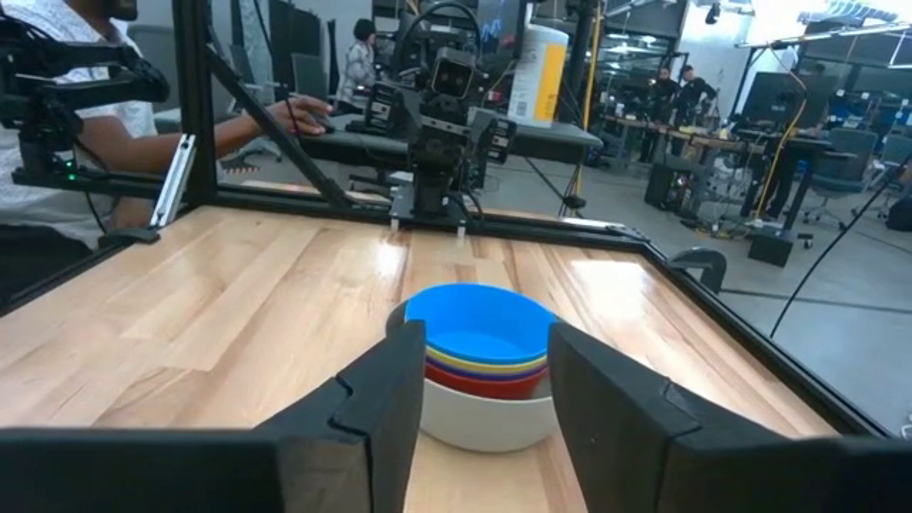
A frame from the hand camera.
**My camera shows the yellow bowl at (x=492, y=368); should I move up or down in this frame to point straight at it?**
down

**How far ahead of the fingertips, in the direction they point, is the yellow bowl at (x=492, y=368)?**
around 17.0 centimeters

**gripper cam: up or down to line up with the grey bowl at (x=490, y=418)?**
down

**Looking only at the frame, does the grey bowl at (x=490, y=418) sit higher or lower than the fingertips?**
lower

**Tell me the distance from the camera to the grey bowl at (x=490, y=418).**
around 29.1 centimeters

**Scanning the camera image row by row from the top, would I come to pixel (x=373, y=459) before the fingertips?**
no

